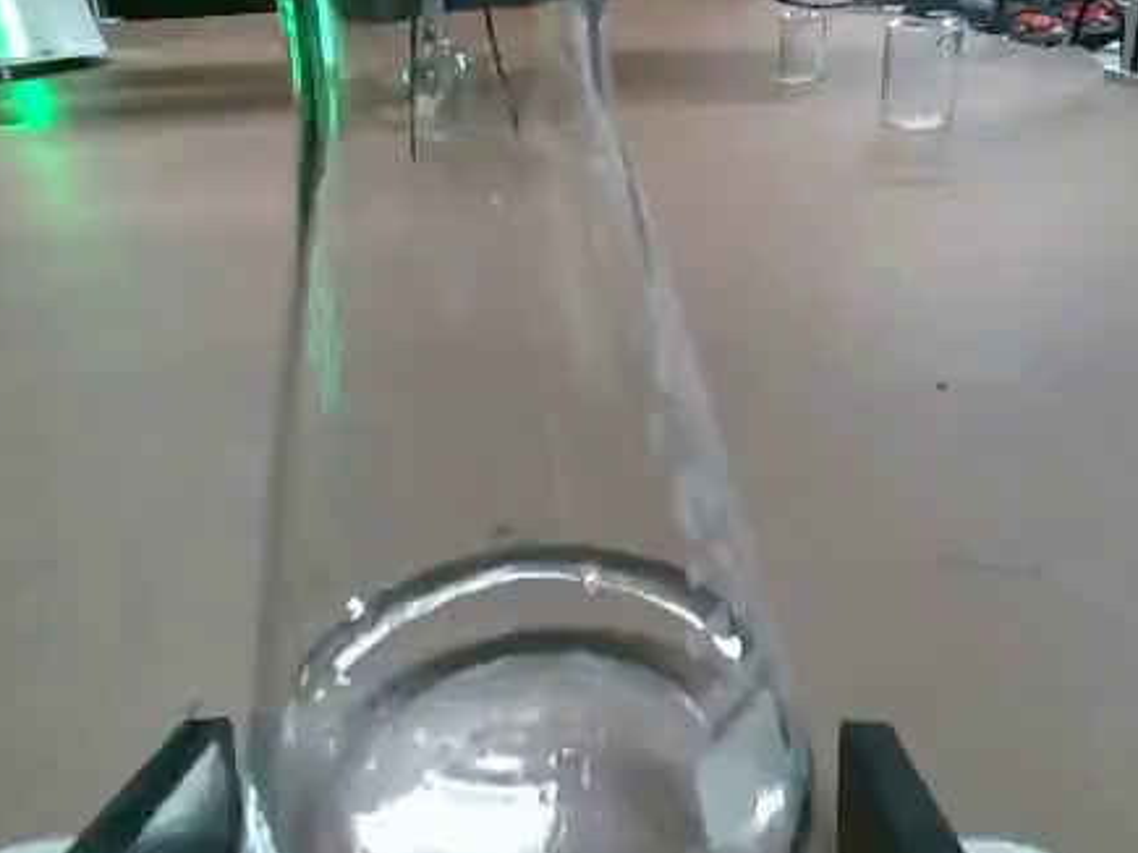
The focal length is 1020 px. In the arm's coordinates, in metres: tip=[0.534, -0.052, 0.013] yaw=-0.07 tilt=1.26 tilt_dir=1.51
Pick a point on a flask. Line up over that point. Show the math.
Flask: pixel (511, 527)
Going straight down, the gripper lands at: (549, 730)
Gap right in the image ≈ -0.010 m
Gap up in the image ≈ 0.049 m
Image right, in the arm's axes = (cos(yaw), sin(yaw)) = (cos(-0.07), sin(-0.07)) = (0.998, -0.070)
Image up, in the arm's axes = (-sin(yaw), cos(yaw)) = (0.070, 0.998)
Move = gap right * image right + gap up * image up = -0.010 * (0.998, -0.070) + 0.049 * (0.070, 0.998) = (-0.007, 0.050) m
New position = tip + move = (0.534, -0.052) + (-0.007, 0.050) = (0.527, -0.002) m
Distance to move = sqrt((-0.007)^2 + 0.050^2) = 0.050 m
Already lined up (within 0.02 m)? 0.050 >= 0.02, so no
